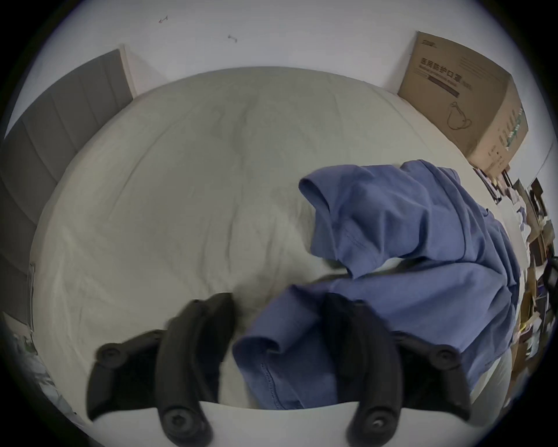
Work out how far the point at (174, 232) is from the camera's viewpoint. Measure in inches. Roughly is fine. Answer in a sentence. It's roughly 5 inches from the lens.
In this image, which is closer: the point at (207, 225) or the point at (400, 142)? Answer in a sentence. The point at (207, 225) is closer.
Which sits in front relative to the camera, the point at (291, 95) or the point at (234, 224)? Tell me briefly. The point at (234, 224).
